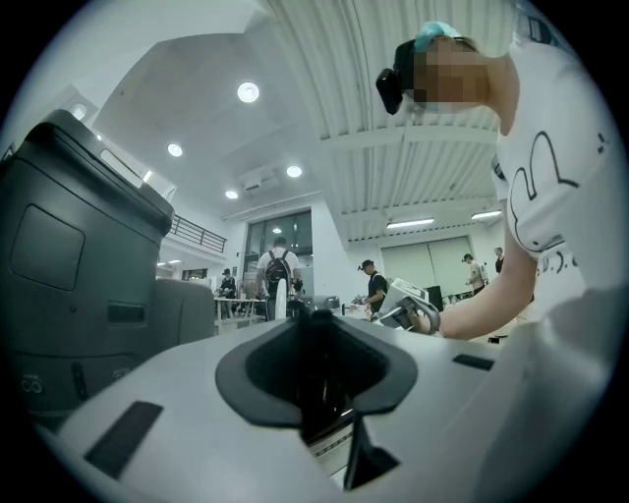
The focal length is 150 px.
What's the depth to the spot at pixel (219, 203)? I need it in meters.
5.45 m.
Give me the range from the camera to the spot at pixel (347, 202). I need it in meters.
2.72 m.
distance the spot at pixel (230, 219) and the spot at pixel (251, 276)
I need it in meters.
2.68 m.
